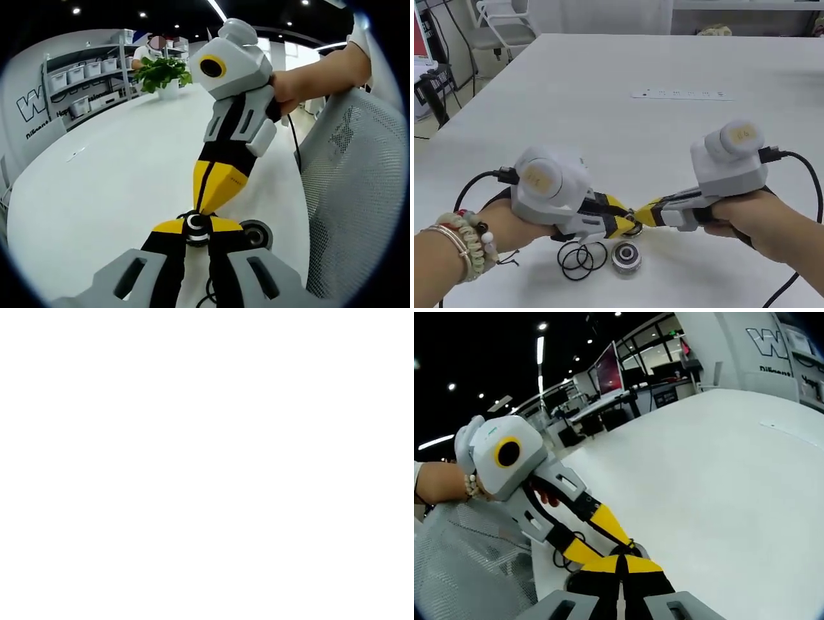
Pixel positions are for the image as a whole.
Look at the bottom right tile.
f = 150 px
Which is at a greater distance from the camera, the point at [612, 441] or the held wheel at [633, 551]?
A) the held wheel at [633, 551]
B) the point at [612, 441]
B) the point at [612, 441]

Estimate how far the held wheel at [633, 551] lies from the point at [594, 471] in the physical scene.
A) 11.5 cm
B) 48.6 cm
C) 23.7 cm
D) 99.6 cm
C) 23.7 cm

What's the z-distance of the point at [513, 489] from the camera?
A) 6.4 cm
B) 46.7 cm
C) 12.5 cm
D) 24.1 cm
C) 12.5 cm

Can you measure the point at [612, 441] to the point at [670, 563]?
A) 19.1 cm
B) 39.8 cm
B) 39.8 cm

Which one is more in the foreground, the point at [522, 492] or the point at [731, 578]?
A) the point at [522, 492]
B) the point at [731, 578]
B) the point at [731, 578]

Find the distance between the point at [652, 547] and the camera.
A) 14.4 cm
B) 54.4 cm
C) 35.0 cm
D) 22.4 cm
A) 14.4 cm

